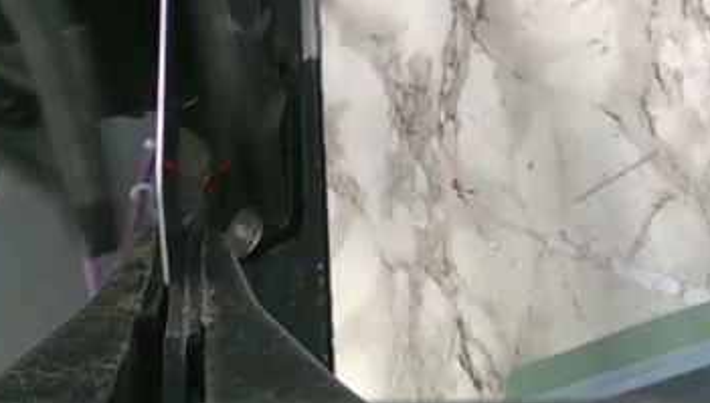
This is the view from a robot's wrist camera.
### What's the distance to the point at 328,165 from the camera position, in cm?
43.9 centimetres

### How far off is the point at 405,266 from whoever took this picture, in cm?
37.4 centimetres

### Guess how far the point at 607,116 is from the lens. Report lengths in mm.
331 millimetres

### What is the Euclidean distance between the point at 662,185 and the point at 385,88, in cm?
16.0 centimetres

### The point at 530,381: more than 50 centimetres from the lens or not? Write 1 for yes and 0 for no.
0

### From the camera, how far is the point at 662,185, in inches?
12.0 inches

